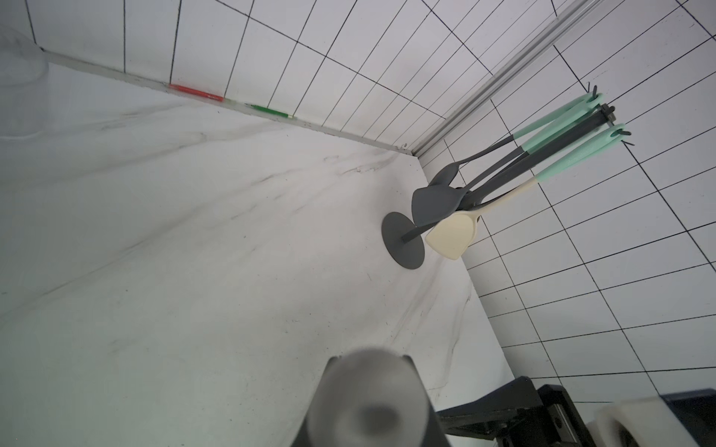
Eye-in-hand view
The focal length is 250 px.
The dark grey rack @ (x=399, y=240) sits 0.593 meters from the camera.
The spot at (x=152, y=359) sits 0.248 meters from the camera.
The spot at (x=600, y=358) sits 0.561 meters from the camera.
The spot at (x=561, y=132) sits 0.375 meters from the camera.
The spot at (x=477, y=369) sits 0.590 meters from the camera.
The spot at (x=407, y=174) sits 0.756 meters from the camera.
